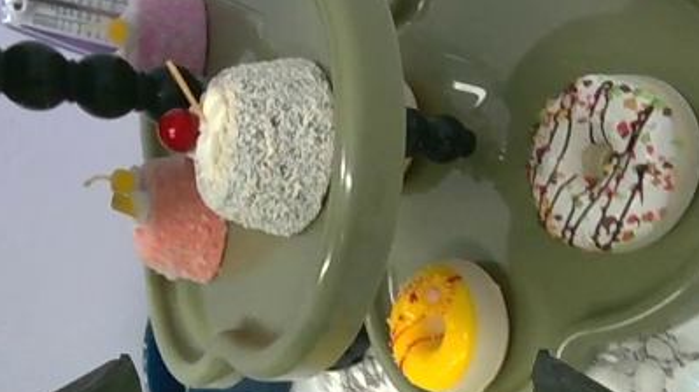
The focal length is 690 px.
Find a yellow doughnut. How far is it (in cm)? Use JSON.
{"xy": [449, 324], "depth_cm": 32.5}
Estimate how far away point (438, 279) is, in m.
0.33
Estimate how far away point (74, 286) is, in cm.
67.6
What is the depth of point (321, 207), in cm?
21.4
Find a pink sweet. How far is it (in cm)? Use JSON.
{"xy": [179, 233], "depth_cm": 27.5}
